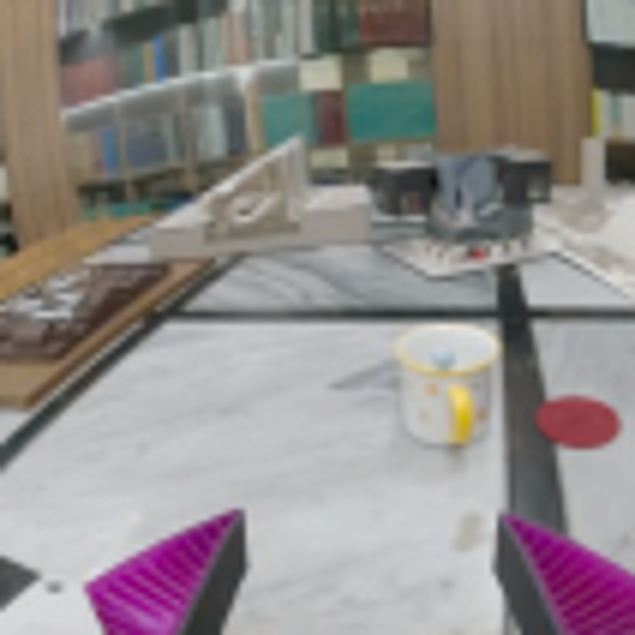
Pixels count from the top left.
Comparing the point at x=86, y=218 with the point at x=38, y=260, the object at greater depth is the point at x=86, y=218.
Seen from the camera, the point at x=212, y=218 lies at a depth of 1.2 m.
The Euclidean distance from the point at x=506, y=8 to the point at x=284, y=176 measures 1.7 m.
